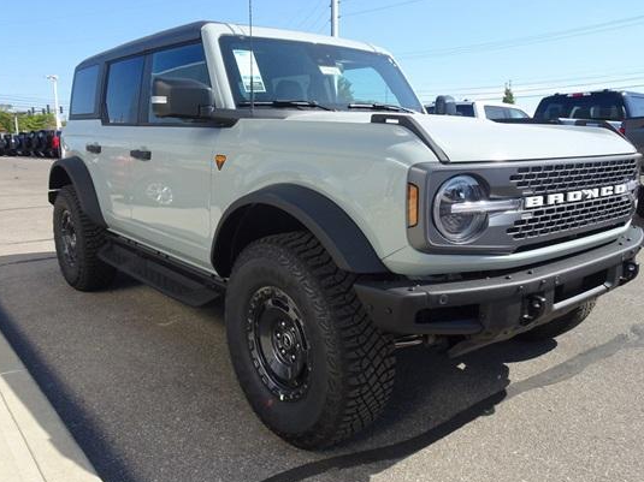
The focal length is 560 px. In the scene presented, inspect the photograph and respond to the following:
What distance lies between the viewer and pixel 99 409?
2997 millimetres

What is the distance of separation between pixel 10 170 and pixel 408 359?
26.7 metres

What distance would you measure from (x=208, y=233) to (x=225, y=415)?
3.23ft

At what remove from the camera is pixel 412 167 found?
208 cm

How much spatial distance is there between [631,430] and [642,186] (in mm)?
6450

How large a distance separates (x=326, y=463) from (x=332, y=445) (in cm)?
8

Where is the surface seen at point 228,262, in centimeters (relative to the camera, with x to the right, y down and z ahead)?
(-52, 12, 315)

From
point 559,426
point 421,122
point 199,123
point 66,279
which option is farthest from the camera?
point 66,279

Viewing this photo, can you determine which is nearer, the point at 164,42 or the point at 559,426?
the point at 559,426

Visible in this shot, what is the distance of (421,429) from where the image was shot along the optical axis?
2754 millimetres

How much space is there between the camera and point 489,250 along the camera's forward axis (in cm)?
220

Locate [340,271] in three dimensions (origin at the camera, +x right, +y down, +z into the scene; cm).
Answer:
(8, 13, 238)

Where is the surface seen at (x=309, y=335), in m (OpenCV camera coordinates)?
(-0.05, 0.40, 2.39)

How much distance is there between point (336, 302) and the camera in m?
2.31

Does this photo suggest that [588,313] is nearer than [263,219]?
No

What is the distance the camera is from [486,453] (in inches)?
99.7

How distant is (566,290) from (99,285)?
394 cm

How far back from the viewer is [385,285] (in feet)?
7.10

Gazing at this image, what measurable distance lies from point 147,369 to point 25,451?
102cm

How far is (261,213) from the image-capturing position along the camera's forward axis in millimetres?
2879

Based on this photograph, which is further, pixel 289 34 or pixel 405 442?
pixel 289 34

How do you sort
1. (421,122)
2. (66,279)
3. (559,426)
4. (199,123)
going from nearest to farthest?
1. (421,122)
2. (559,426)
3. (199,123)
4. (66,279)

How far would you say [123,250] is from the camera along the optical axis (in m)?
4.52
